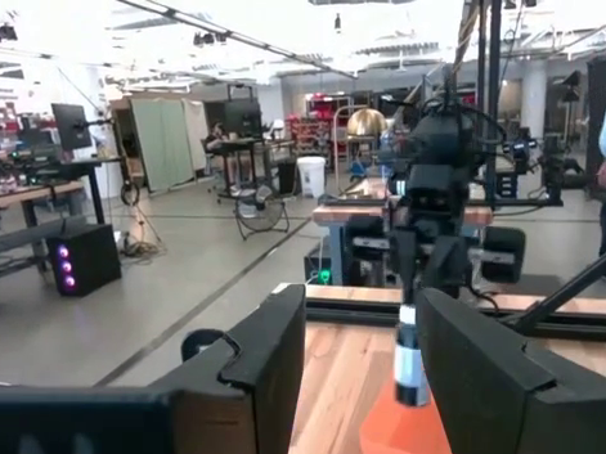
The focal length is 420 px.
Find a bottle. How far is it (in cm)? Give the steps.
Pixel: (409, 374)
Endpoints: (401, 305), (414, 407)
Size in pixels = sqrt((414 - 401)^2 + (407 - 305)^2) = 103 px
Physical size ≈ 9.3 cm
Distance from the camera = focal length * physical size / size in pixels = 420 * 9.3 / 103 = 37.9 cm
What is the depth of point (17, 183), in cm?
331.1
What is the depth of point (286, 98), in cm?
560.0
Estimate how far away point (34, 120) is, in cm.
416.2
